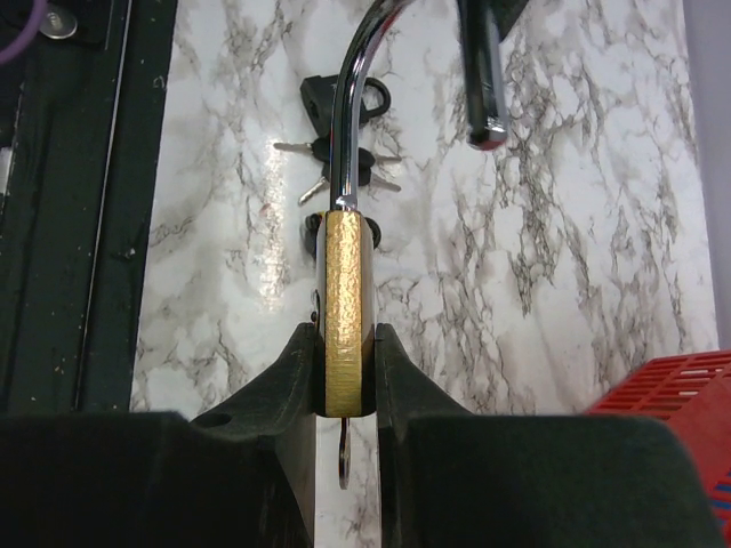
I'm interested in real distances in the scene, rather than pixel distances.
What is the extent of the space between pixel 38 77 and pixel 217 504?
424 millimetres

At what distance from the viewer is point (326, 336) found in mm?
109

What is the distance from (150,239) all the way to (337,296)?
1.010 feet

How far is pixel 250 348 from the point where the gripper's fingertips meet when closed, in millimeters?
252

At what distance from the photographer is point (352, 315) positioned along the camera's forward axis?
0.11 metres

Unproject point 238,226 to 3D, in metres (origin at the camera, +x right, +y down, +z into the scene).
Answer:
(-0.114, -0.044, 0.392)

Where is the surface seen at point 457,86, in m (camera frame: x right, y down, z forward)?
(0.100, -0.215, 0.504)

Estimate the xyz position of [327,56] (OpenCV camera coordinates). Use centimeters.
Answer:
(-4.2, -22.2, 44.9)

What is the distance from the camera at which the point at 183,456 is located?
44 millimetres

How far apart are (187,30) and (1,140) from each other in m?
0.18

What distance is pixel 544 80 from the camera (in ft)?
1.82

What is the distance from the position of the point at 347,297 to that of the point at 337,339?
11 mm

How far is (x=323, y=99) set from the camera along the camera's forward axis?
1.343ft

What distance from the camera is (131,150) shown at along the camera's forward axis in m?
0.37

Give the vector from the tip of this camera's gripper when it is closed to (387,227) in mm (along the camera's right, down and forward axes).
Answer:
(25, -68, 296)

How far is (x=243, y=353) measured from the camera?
1.237ft

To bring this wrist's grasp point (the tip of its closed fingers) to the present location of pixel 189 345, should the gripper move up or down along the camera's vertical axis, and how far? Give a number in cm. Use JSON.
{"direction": "down", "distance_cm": 3.6}

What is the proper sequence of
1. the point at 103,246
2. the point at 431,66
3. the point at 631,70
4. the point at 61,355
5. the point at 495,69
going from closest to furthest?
the point at 495,69, the point at 61,355, the point at 103,246, the point at 431,66, the point at 631,70

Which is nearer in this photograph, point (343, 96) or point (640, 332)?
point (343, 96)

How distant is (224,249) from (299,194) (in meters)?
0.09

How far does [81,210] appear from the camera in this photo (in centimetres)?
34.9

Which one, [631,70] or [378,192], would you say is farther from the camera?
[631,70]

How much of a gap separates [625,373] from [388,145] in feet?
1.27

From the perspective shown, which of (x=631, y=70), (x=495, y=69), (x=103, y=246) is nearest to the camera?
(x=495, y=69)

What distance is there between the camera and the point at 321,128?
1.380ft

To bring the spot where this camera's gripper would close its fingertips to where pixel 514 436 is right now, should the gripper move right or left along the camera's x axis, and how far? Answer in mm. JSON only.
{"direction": "right", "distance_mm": 17}

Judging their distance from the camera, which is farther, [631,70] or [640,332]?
[631,70]
